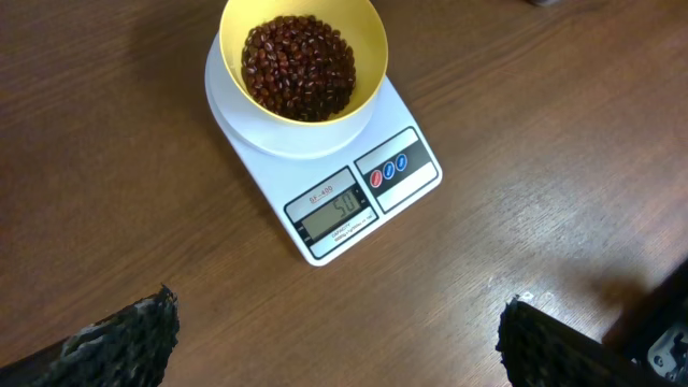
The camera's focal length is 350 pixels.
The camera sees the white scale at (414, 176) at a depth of 32.6 cm.
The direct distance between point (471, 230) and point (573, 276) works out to 13.1 cm.
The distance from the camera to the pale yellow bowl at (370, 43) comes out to 27.5 cm.
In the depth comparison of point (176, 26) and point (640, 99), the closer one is point (176, 26).
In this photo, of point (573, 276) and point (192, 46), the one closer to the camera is point (192, 46).
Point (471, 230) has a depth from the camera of 35.2 cm.
